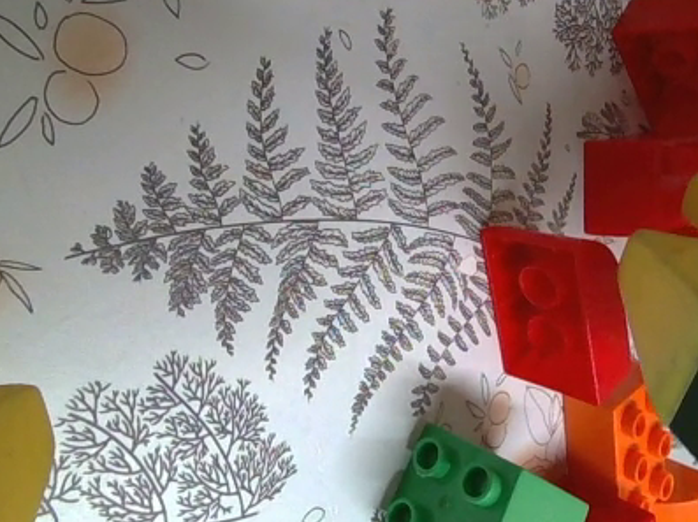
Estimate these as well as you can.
Shove the green brick at (468, 515) toward the orange brick at (619, 442): does it go right or left in this picture?
right
To stack the orange brick at (619, 442) on top of the green brick at (468, 515), which way across the picture must the orange brick at (619, 442) be moved, left or right?
left
